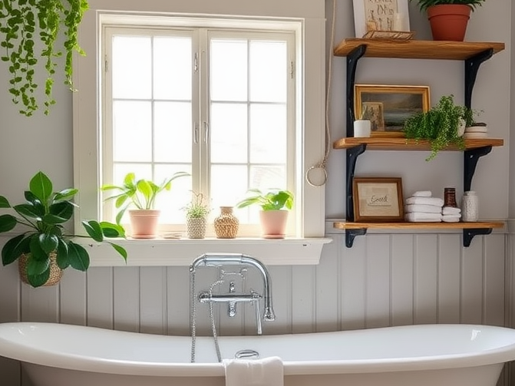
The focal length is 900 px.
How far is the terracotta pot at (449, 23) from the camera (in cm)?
416.4
